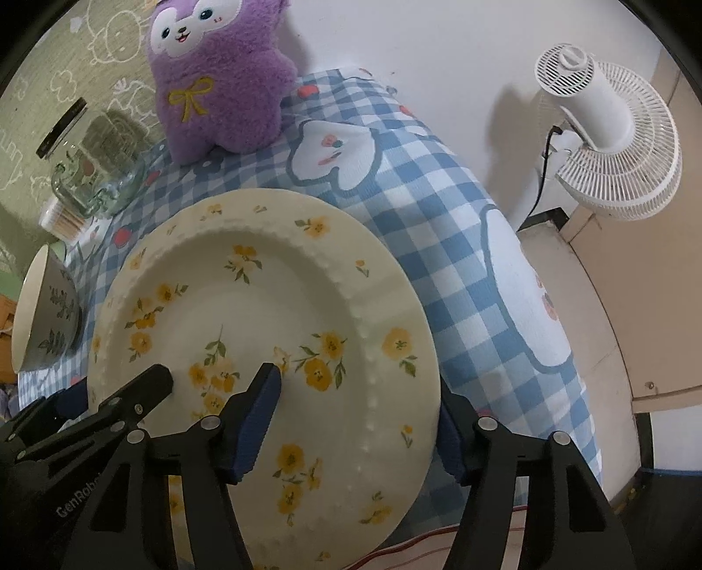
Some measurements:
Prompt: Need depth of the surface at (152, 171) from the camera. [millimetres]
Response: 215 mm

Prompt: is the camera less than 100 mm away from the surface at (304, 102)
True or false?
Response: false

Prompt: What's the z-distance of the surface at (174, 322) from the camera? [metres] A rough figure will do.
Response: 0.14 m

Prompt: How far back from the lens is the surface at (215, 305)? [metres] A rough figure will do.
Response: 0.14 m

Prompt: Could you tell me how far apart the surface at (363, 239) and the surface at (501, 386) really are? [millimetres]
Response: 96 mm

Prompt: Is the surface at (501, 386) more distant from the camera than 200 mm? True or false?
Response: false

